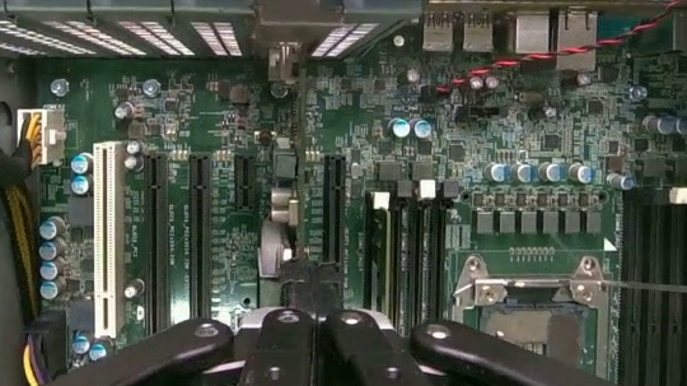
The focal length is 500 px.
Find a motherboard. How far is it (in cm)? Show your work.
Position in the image: (464, 201)
Endpoints: (40, 188), (625, 203)
Apparent span = sqrt((625 - 40)**2 + (203 - 188)**2) = 585 px
Real span ~ 27.6 cm
Depth = focal length * real span / apparent span = 500 * 27.6 / 585 = 23.6 cm
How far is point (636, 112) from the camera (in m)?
0.237
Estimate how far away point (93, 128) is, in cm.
22.9
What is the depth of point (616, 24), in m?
0.225
